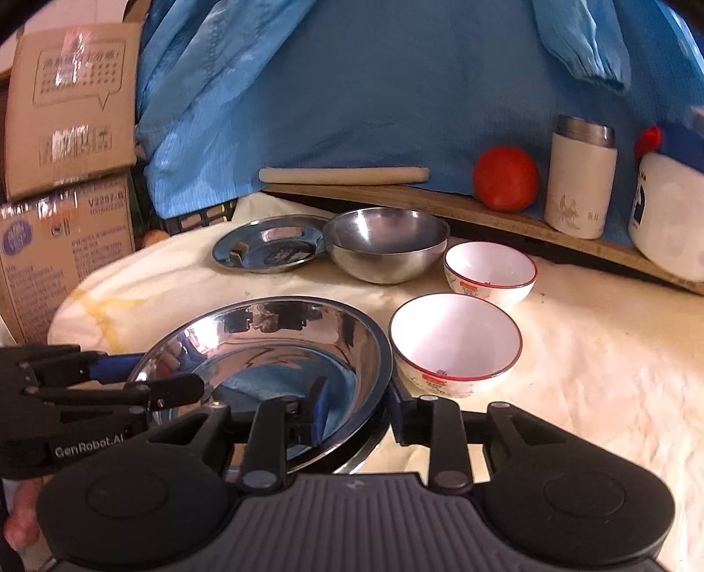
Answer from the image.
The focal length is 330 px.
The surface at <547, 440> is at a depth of 7 centimetres.
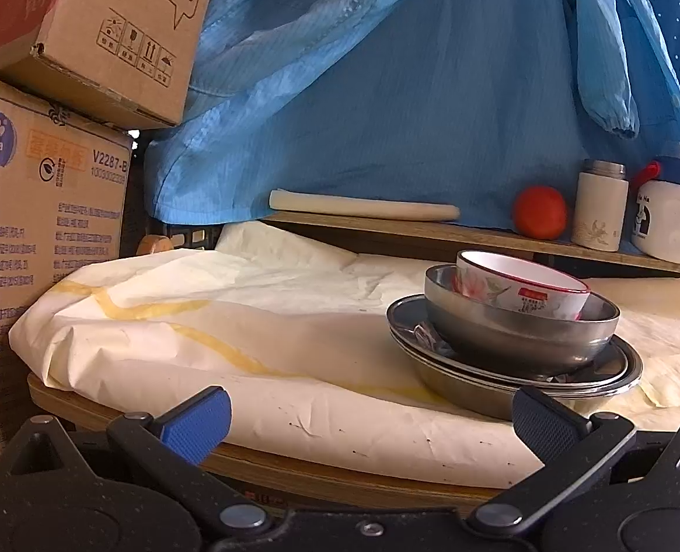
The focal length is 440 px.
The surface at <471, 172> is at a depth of 53 centimetres.
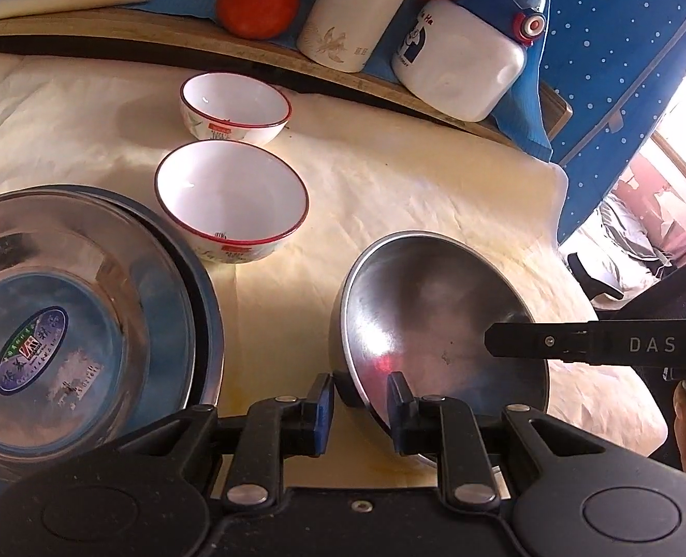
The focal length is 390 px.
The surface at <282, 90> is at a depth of 33 centimetres.
